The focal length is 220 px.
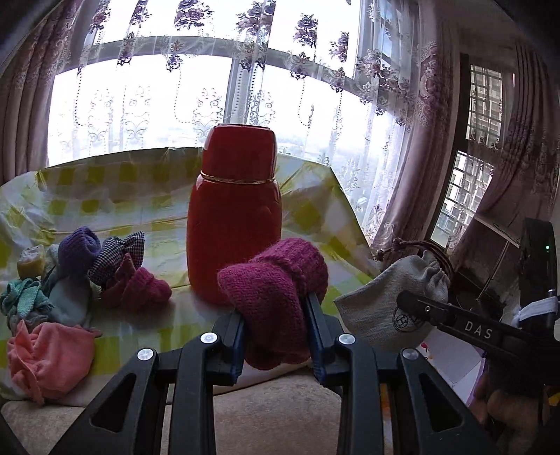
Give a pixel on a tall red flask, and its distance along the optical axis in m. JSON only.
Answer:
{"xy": [234, 213], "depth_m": 0.228}

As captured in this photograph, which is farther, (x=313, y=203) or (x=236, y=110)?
(x=236, y=110)

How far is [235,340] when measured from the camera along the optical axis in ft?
0.257

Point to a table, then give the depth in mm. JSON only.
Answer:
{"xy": [146, 210], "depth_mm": 498}

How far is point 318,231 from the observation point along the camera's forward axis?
1.612 ft

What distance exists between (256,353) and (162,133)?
766mm

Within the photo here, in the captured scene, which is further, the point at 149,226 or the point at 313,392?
the point at 149,226

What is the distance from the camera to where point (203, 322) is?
0.254 metres

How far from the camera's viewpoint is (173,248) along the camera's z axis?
38.9 centimetres

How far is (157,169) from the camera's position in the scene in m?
0.552

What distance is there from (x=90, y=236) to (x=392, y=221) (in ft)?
4.508

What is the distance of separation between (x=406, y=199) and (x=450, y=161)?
1138 mm

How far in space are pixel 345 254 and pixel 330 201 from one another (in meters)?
0.124

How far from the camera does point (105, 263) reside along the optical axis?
219mm

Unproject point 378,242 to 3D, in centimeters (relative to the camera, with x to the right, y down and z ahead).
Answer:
(66.9, 0.5, 130.3)

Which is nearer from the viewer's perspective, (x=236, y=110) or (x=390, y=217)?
(x=236, y=110)

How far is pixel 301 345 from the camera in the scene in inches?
3.71

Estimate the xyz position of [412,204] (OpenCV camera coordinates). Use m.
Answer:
(0.825, -0.223, 1.107)

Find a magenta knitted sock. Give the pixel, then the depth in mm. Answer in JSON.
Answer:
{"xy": [276, 290], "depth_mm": 98}

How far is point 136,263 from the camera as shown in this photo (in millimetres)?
274
